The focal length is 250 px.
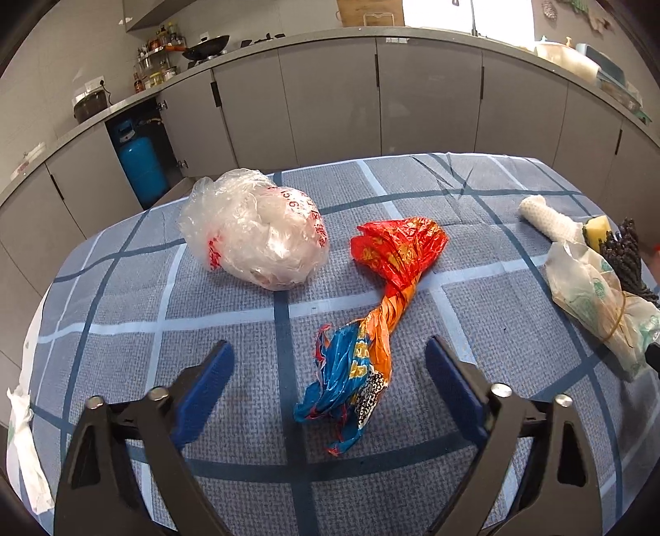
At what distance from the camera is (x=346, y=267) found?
0.623 ft

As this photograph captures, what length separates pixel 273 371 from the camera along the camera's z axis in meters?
0.14

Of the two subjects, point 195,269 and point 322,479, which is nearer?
point 322,479

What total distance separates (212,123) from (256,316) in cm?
142.1

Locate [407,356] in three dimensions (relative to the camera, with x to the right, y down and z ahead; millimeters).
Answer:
(47, 50, 137)

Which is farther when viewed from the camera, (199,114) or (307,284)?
(199,114)

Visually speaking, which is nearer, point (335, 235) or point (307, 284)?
point (307, 284)

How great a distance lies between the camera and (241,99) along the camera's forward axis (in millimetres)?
1015

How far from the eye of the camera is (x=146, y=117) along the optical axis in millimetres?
1121

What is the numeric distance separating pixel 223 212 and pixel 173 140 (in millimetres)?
1666

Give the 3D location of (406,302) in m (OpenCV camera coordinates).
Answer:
(0.045, 0.018, 0.138)

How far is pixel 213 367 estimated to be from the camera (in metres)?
0.09

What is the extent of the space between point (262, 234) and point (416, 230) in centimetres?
9.8

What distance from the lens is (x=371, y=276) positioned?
18.2 centimetres

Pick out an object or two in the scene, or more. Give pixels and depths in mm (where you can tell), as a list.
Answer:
- checked bench [123,289]: 200 mm
- twisted red-and-blue wrapper [371,313]

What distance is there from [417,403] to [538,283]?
14.5cm

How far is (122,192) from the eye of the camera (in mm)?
1016

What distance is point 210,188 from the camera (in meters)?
0.15
